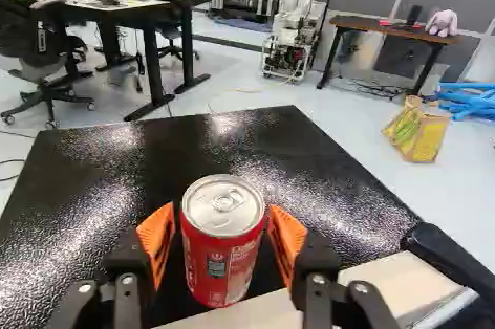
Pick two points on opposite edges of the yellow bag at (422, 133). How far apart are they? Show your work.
Real size ~ 38.4 cm
Opposite edges: (394, 118), (441, 144)
Apparent size = sqrt((441 - 394)**2 + (144 - 118)**2) = 54 px
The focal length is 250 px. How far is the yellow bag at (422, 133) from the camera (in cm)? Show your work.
Distance from the camera = focal length * real size / apparent size = 250 * 38.4 / 54 = 177.8 cm
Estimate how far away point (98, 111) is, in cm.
204.6
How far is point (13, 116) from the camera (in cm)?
186.8
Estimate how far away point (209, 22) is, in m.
4.99
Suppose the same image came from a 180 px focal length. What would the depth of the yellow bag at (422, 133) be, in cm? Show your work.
Distance from the camera = focal length * real size / apparent size = 180 * 38.4 / 54 = 128.0 cm
